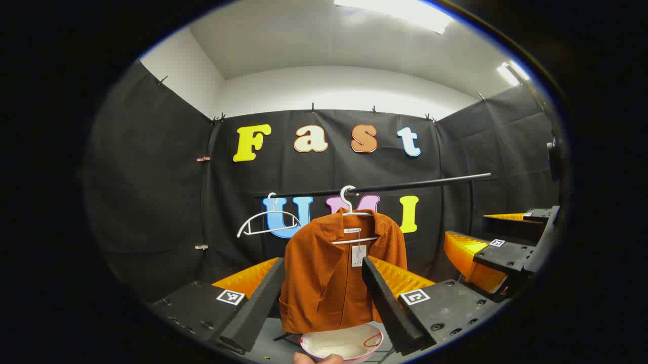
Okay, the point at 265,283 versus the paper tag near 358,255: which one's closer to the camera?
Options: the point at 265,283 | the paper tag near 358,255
the point at 265,283

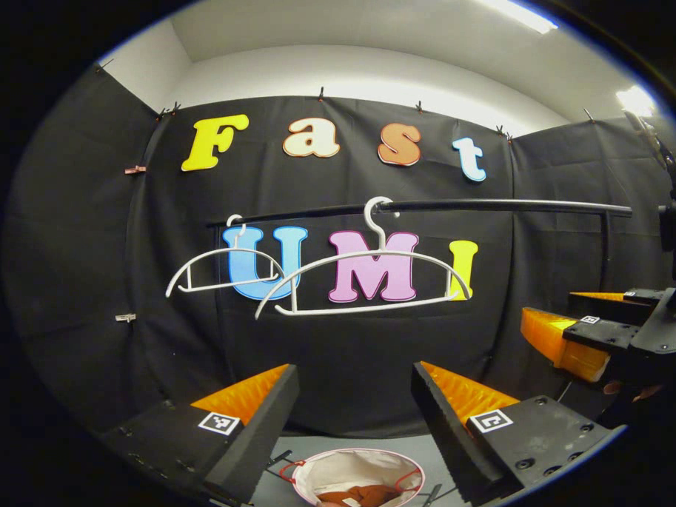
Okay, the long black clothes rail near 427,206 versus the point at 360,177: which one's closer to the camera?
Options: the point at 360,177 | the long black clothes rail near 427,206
the long black clothes rail near 427,206

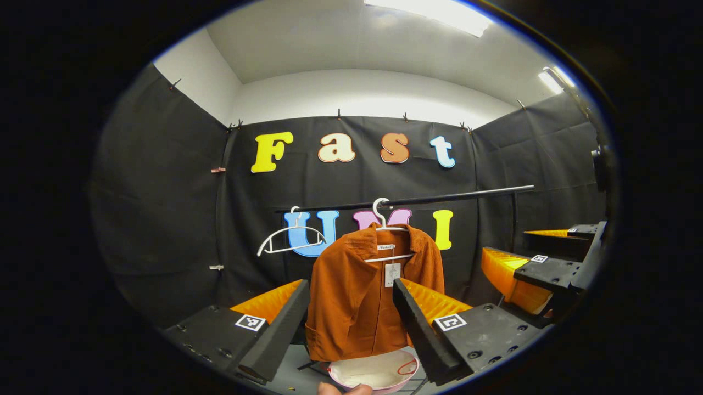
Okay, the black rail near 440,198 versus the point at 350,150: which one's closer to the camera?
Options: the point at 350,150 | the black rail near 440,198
the black rail near 440,198

